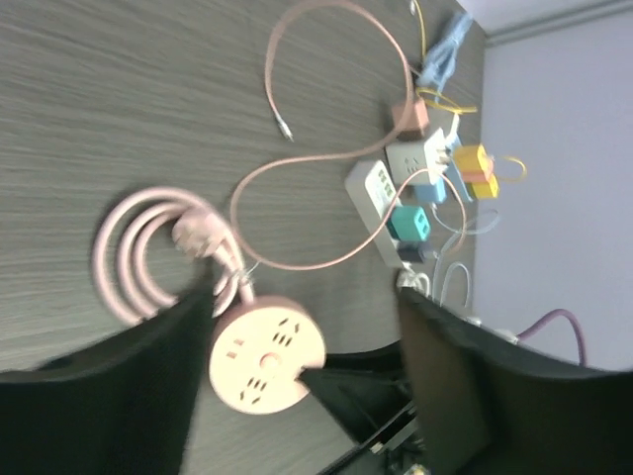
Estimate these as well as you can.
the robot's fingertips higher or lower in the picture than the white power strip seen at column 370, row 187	lower
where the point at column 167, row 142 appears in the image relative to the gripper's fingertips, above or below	above
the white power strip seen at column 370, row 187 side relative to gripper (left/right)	right
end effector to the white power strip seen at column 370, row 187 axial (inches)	10
